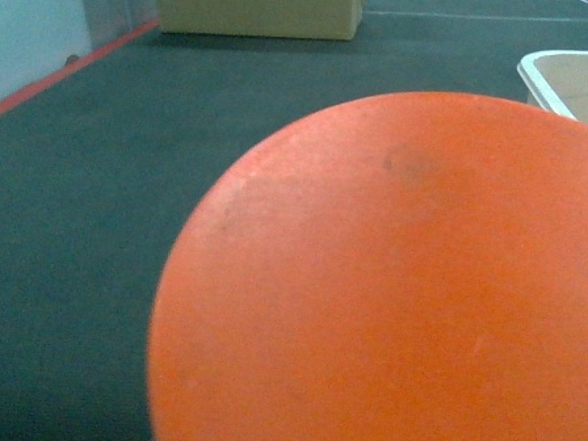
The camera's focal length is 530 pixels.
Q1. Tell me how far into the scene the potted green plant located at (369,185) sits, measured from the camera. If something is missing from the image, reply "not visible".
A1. not visible

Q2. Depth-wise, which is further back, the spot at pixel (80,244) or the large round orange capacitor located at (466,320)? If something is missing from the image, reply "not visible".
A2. the spot at pixel (80,244)

